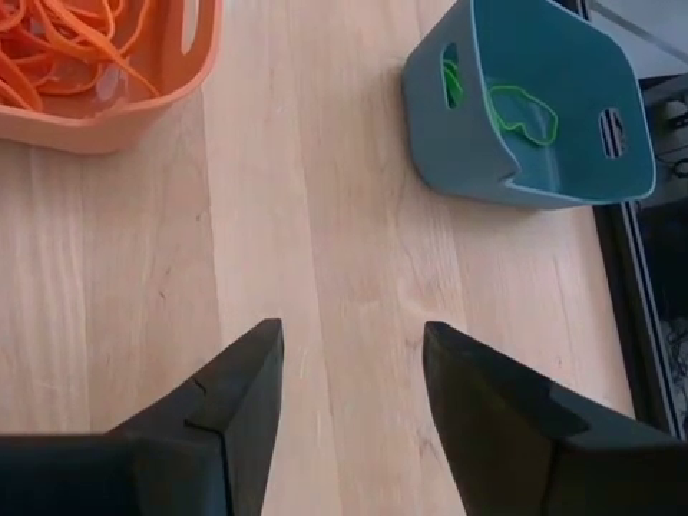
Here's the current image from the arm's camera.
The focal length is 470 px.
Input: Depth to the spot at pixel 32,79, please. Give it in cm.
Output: 14.2 cm
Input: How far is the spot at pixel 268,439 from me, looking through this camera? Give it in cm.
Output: 8.7 cm
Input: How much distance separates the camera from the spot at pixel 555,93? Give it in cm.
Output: 32.5 cm
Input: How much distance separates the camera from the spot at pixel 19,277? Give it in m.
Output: 0.143 m
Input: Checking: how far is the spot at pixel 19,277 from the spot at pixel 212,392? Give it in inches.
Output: 4.5 in
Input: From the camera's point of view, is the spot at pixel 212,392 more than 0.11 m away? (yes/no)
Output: No
